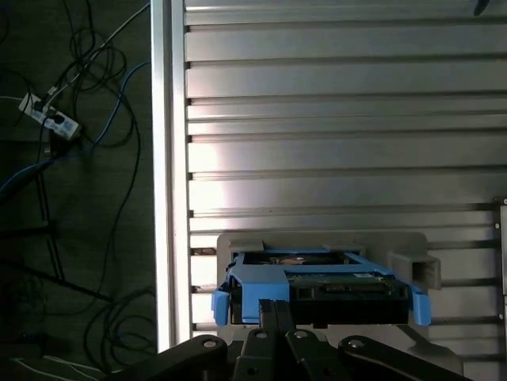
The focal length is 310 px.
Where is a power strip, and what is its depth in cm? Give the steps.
Position in the image: (69, 127)
Edges: (22, 100), (76, 135)
Size in the image = sqrt((76 - 22)^2 + (135 - 100)^2) = 64 px
Real size: about 23.2 cm
Distance = focal length * real size / size in the image = 310 * 23.2 / 64 = 112.4 cm
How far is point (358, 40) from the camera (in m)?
0.333
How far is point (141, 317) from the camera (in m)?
1.162
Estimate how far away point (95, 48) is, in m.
1.161
